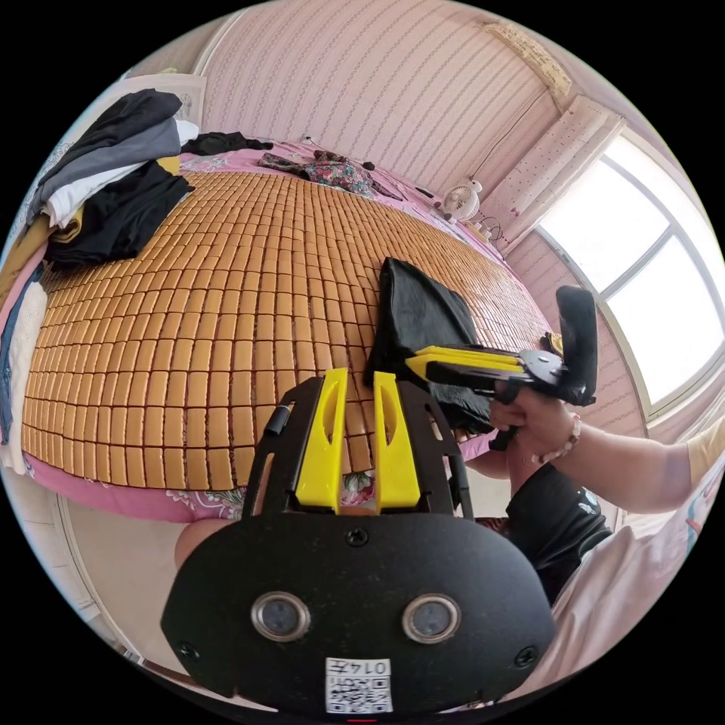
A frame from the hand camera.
Give me the depth of point (386, 302). 32.9cm
Please identify which of point (248, 200) and point (214, 237) is nearest the camera. point (214, 237)
depth from camera for point (316, 262) 33.4cm
Now determine: point (400, 467) or point (248, 262), which is farther from the camera? point (248, 262)
